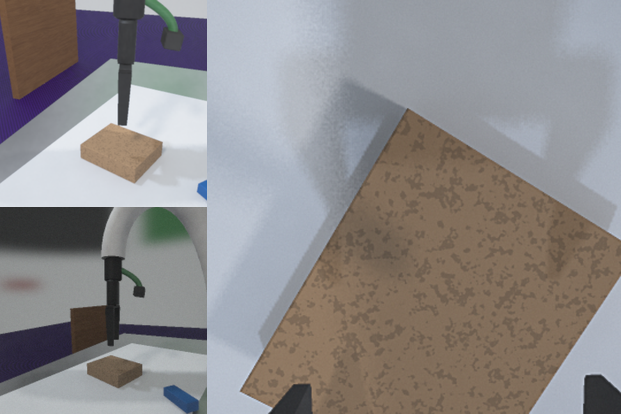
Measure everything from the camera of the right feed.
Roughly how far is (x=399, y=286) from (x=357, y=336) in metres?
0.02

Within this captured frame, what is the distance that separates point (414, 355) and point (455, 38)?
0.12 metres

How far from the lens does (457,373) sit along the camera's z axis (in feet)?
0.59

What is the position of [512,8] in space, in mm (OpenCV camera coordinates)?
(36, -73, 189)

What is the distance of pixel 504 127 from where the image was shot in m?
0.20

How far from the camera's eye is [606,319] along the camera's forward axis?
208 mm

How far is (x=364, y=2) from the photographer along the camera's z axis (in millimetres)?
190

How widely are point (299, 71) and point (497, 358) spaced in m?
0.12

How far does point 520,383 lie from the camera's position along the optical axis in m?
0.18

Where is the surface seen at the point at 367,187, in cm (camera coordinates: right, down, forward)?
(-1.5, -0.6, 17.0)

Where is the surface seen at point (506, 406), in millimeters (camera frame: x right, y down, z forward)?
(33, 71, 182)

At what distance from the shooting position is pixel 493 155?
0.20m

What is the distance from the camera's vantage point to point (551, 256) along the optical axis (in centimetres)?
17.3

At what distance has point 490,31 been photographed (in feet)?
0.62

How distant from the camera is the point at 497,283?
0.573 feet
